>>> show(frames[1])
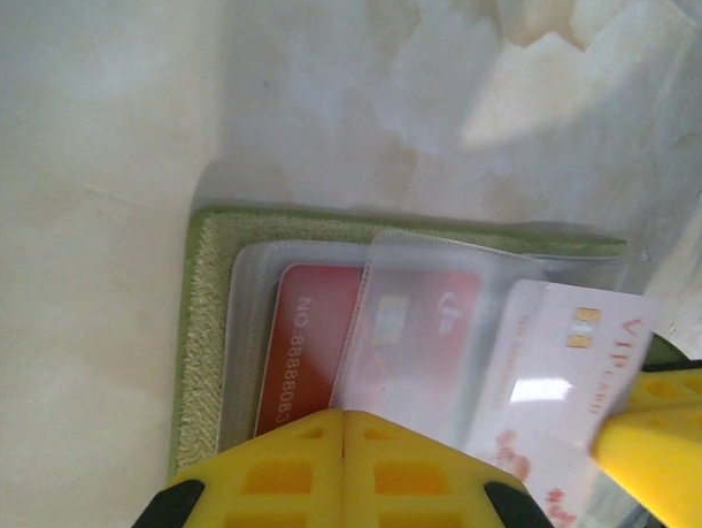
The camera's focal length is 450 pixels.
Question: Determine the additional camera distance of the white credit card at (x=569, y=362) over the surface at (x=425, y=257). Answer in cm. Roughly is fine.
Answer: by 3 centimetres

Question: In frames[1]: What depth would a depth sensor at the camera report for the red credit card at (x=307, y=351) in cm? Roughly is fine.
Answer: Roughly 9 centimetres.

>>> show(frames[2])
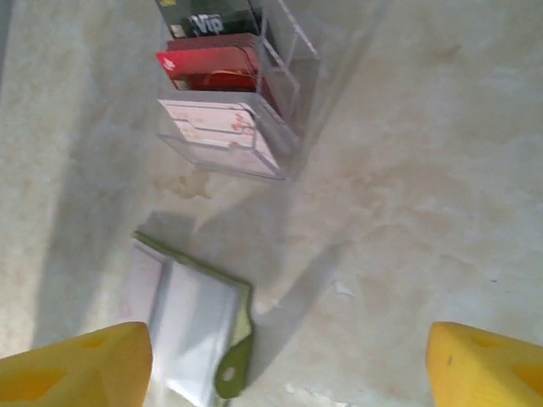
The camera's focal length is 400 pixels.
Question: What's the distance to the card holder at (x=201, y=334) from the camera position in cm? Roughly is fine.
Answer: Roughly 31 centimetres from the viewpoint.

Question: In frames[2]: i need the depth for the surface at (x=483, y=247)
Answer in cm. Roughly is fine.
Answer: The camera is 20 centimetres from the surface at (x=483, y=247).

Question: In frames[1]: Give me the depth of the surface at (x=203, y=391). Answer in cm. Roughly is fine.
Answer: 8 centimetres, roughly.

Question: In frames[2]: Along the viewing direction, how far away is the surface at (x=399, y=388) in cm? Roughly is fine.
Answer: Approximately 22 centimetres.

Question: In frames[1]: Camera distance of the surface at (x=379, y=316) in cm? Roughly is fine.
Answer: Somewhere near 9 centimetres.

